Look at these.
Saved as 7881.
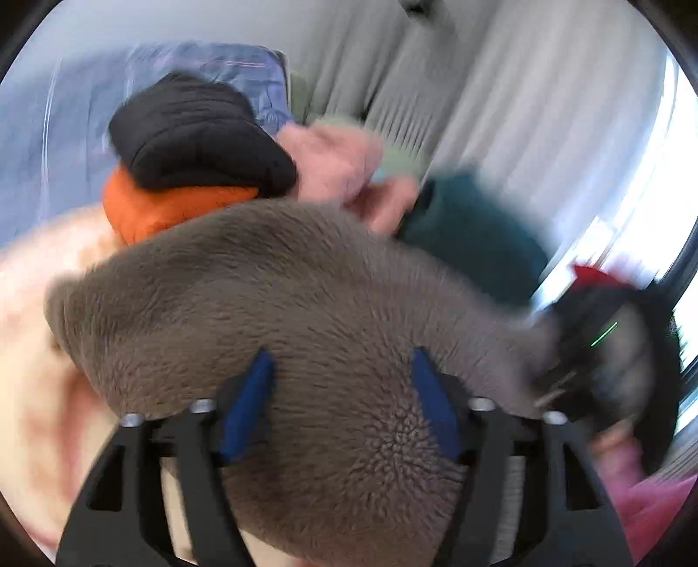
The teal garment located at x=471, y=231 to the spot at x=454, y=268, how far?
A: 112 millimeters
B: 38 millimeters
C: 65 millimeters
C
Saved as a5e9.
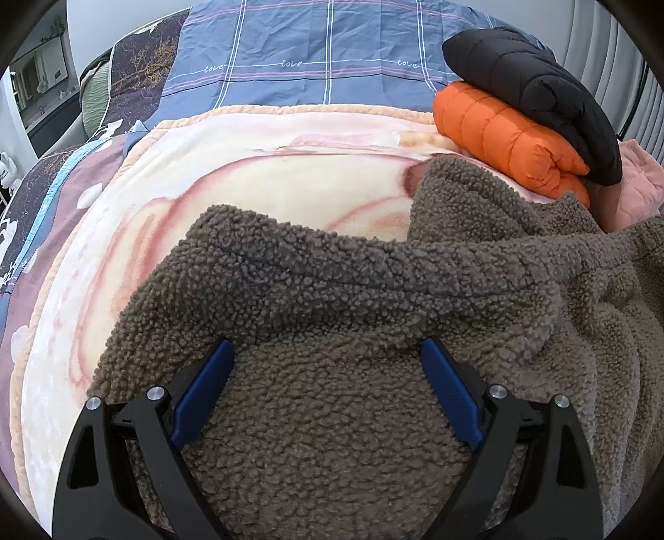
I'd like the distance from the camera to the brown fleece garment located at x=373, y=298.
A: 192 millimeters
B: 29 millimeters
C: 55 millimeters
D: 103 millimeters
D
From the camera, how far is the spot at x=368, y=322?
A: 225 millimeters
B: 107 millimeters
B
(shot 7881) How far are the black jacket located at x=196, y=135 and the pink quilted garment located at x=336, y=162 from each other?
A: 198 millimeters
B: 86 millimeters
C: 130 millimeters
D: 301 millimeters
A
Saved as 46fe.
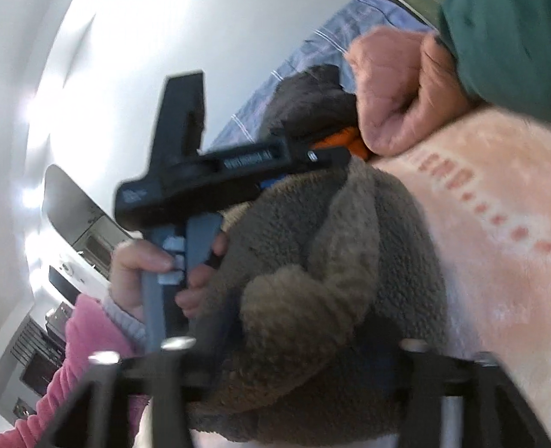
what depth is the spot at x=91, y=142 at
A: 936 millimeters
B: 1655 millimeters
B
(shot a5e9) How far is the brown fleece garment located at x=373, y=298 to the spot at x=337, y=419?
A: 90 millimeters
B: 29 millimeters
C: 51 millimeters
C
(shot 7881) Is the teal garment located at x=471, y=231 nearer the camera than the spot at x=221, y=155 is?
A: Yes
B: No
B
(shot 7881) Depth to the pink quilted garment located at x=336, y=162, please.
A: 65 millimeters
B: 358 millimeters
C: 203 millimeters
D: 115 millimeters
B
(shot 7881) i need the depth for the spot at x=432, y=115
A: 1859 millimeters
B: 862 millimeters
B
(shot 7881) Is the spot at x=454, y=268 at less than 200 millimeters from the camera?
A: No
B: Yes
A
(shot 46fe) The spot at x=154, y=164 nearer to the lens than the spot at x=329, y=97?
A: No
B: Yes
B
